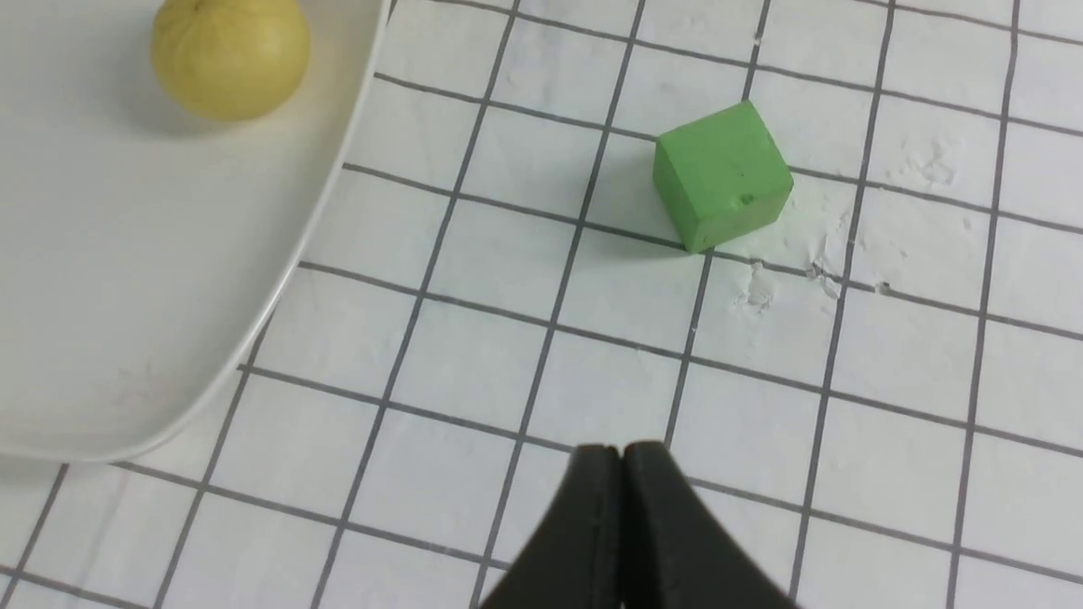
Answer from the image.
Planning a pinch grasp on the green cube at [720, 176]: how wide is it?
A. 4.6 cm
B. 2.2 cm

A.

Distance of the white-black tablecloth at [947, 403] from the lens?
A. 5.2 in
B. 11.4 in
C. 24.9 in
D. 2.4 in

B.

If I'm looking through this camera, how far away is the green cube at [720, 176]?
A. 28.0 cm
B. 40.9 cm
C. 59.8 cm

A.

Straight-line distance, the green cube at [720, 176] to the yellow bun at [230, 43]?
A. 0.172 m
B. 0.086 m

A.

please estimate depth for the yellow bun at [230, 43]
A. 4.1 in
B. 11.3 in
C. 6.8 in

B.

